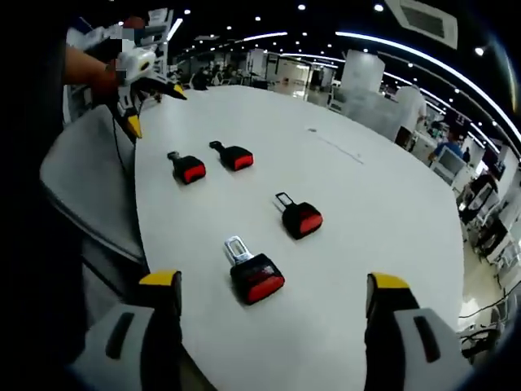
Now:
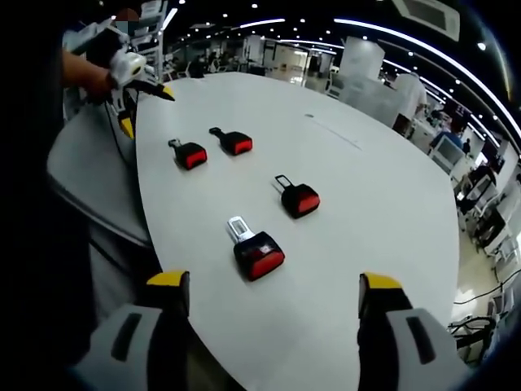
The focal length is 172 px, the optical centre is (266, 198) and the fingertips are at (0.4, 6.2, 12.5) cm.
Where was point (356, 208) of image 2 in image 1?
[360, 224]
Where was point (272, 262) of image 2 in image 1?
[271, 286]
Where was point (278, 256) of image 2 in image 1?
[278, 280]
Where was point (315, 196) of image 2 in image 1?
[317, 215]
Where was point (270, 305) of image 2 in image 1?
[270, 328]
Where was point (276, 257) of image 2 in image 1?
[275, 281]
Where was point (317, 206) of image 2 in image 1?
[319, 226]
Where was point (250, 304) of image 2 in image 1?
[247, 327]
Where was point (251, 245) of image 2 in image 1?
[249, 268]
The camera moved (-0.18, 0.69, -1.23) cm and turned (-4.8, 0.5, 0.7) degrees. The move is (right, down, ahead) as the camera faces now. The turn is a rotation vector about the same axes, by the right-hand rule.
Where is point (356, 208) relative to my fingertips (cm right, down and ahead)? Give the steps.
Same point in image 1: (360, 224)
Lens distortion: too large to triangulate
Estimated depth ≈ 29.4 cm
Right of the camera ≈ 17.0 cm
Down from the camera ≈ 1.9 cm
Offset = (right, down, depth) - fingertips = (17.0, 1.9, 29.4) - (0.4, 6.2, 12.5) = (16.6, -4.3, 16.9) cm
If I closed now, would that point be between the fingertips? no
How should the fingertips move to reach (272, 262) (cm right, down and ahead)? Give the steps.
Same point in image 1: (271, 286)
Lens distortion: small
Without the rotation = (271, 286) rotated by (4.8, -0.5, -0.7) degrees = (270, 268)
Shift in y = 268 - 262 = 6 px, too small to triangulate
Estimated depth ≈ 19.3 cm
Right of the camera ≈ 0.7 cm
Down from the camera ≈ 7.5 cm
Offset = (right, down, depth) - fingertips = (0.7, 7.5, 19.3) - (0.4, 6.2, 12.5) = (0.3, 1.3, 6.8) cm
If I closed now, would that point be between the fingertips? no
